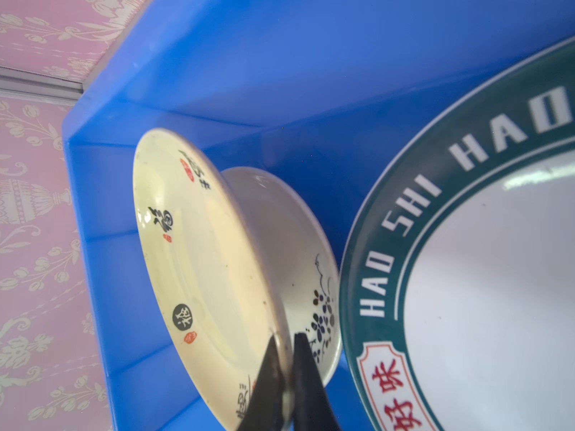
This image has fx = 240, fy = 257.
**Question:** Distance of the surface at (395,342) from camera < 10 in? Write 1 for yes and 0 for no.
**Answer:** 1

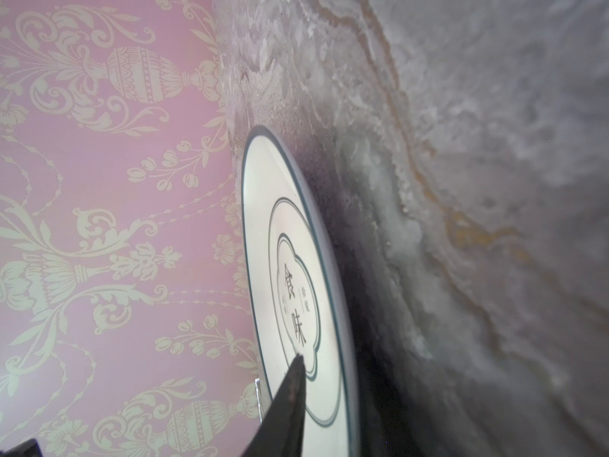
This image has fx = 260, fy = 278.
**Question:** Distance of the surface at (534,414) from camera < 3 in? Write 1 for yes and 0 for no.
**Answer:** 1

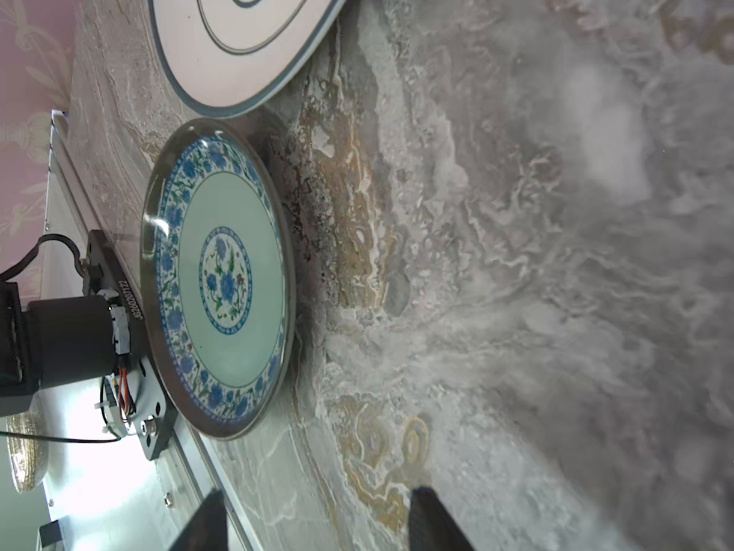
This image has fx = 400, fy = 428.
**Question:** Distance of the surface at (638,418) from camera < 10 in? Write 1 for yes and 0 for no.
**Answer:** 1

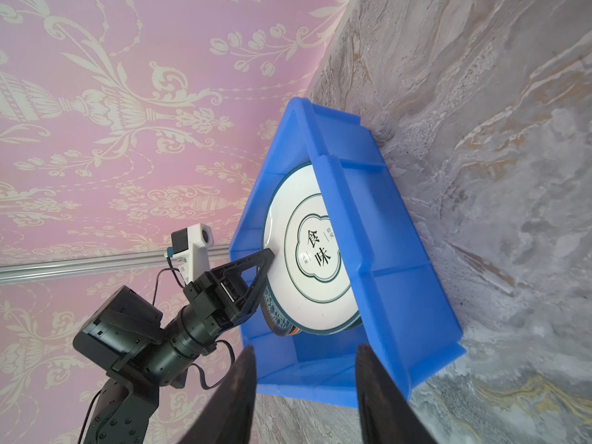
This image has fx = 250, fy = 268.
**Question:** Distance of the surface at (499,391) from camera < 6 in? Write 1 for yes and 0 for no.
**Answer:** 0

